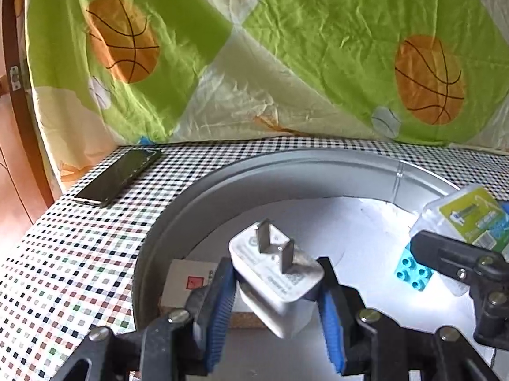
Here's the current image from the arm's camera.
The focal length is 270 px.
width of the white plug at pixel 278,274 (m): 0.045
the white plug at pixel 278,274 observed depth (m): 0.096
